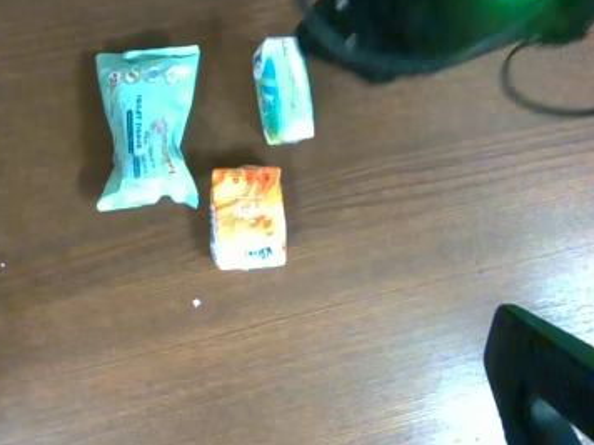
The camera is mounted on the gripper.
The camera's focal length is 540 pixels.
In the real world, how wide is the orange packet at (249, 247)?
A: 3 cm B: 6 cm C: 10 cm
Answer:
B: 6 cm
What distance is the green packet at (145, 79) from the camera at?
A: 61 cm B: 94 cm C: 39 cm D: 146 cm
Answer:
C: 39 cm
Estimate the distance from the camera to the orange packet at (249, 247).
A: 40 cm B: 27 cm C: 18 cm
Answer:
A: 40 cm
